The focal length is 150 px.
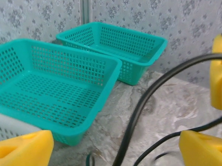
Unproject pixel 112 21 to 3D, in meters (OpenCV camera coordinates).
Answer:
(0.007, -0.275, 0.646)

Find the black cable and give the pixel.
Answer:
(137, 110)

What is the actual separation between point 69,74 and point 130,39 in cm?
31.3

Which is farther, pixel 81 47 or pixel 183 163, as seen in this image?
pixel 81 47

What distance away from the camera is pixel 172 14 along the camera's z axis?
0.517 m

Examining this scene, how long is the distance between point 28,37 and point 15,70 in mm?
125

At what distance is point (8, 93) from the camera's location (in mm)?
407

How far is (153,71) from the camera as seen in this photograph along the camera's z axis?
1.856 feet

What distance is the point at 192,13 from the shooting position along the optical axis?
1.592 ft

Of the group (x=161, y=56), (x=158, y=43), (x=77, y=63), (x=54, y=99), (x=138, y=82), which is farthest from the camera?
(x=161, y=56)

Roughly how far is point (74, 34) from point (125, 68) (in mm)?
274

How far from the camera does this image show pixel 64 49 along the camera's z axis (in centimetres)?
43.2

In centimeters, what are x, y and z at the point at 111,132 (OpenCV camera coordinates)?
(0.1, 11.5, 33.8)

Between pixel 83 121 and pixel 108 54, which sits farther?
pixel 108 54

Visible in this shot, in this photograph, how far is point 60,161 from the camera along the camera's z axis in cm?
27.8

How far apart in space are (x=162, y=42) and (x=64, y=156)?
1.644 ft

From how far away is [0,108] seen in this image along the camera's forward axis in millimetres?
237

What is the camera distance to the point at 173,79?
53.1cm
